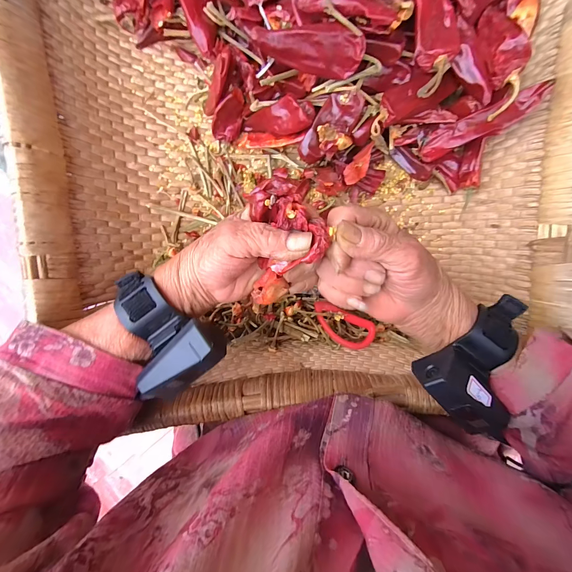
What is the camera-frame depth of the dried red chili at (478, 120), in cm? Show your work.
Opposite edges: (420, 146), (550, 88)
Actual size across the view ≈ 13.5 cm
Size in the image = √((550 − 420)² + (146 − 88)²) = 142 px
Focal length ≈ 280 px
Depth = focal length × actual size / size in the image = 280 × 13.5 / 142 = 26.6 cm
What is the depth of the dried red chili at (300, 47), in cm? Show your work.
Opposite edges: (252, 43), (365, 43)
Actual size across the view ≈ 9.4 cm
Size in the image = 365 − 252 = 113 px
Depth = focal length × actual size / size in the image = 280 × 9.4 / 113 = 23.3 cm
